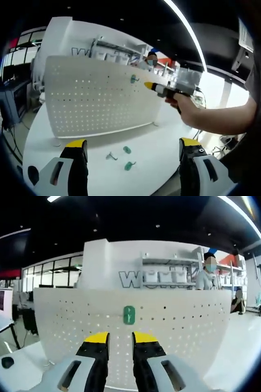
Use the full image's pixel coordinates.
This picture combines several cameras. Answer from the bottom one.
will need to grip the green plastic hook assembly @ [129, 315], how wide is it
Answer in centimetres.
2.7 centimetres, roughly.

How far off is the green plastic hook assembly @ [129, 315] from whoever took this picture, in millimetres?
Around 214 millimetres.

